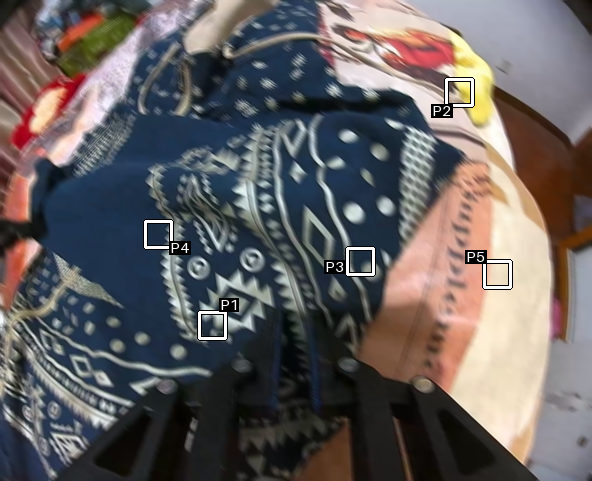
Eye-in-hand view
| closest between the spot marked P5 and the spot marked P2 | the spot marked P5 |
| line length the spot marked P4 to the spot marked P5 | 0.200 metres |
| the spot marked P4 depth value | 0.129 metres |
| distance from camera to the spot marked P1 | 0.112 metres |
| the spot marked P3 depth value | 0.112 metres |
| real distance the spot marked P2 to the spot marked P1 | 0.339 metres |
